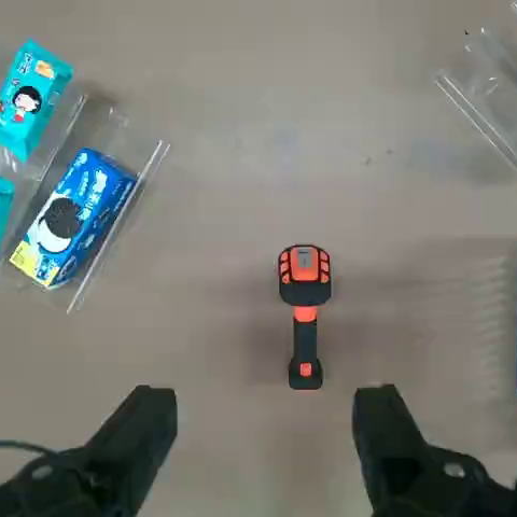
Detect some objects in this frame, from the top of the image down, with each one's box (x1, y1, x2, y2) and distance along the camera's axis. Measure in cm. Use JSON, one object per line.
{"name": "blue cookie box", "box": [10, 148, 136, 288], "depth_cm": 51.2}
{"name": "orange black power drill", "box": [278, 244, 332, 390], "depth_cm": 54.6}

